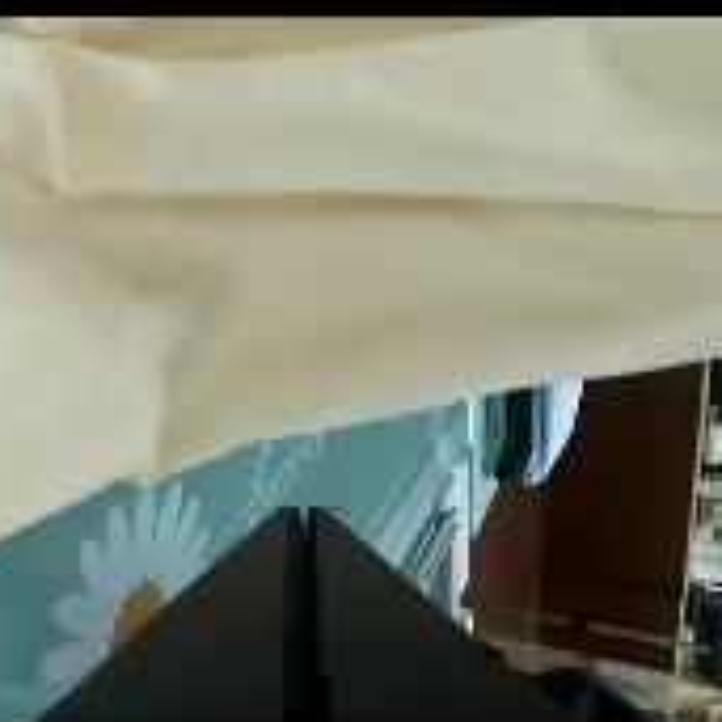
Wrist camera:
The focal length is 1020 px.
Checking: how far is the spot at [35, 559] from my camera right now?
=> 0.327 m
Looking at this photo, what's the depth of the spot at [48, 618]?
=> 0.337 m
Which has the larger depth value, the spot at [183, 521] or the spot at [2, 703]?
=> the spot at [183, 521]
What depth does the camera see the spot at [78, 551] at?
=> 0.350 m
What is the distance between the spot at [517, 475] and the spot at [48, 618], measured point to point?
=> 0.727 m
